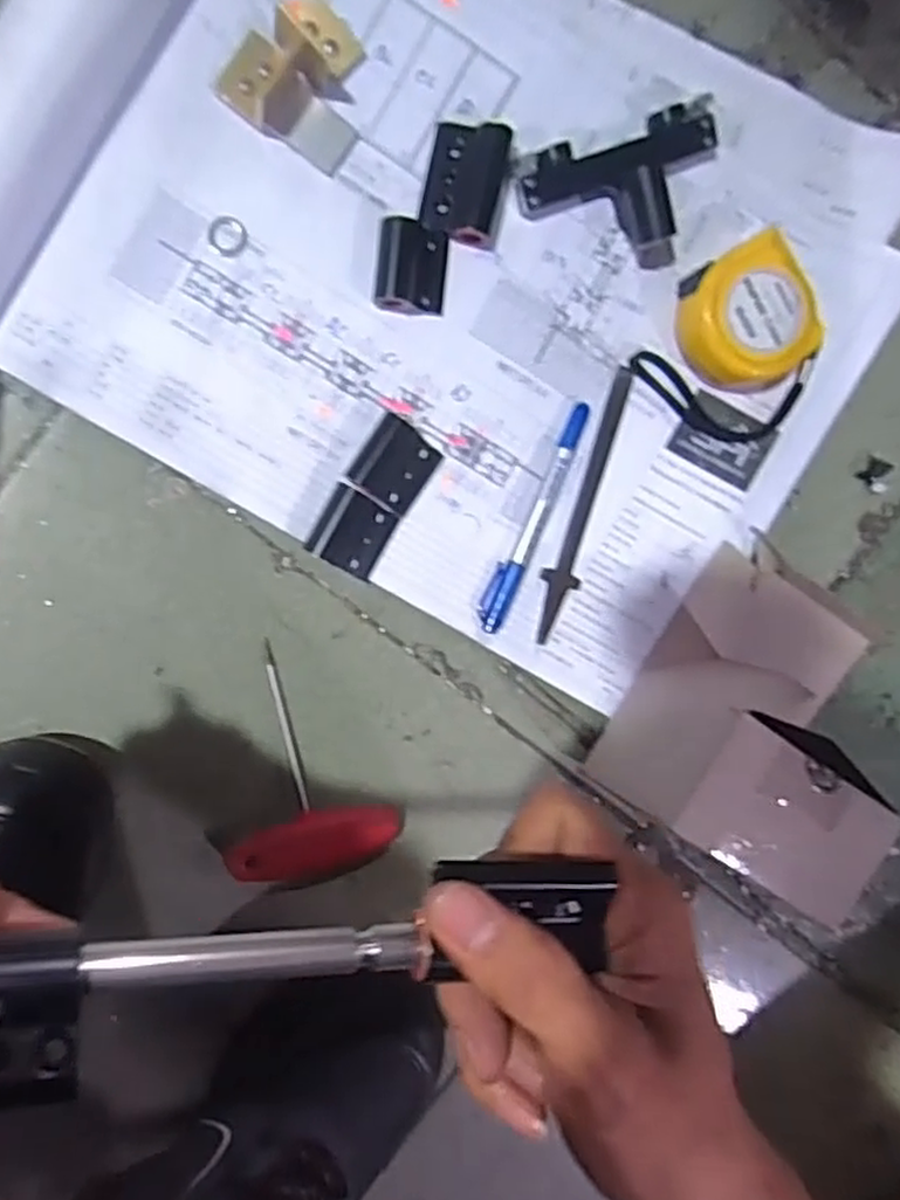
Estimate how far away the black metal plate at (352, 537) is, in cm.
42.9
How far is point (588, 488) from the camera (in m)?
0.454
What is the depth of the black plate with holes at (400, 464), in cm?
42.7
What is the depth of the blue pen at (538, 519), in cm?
44.1
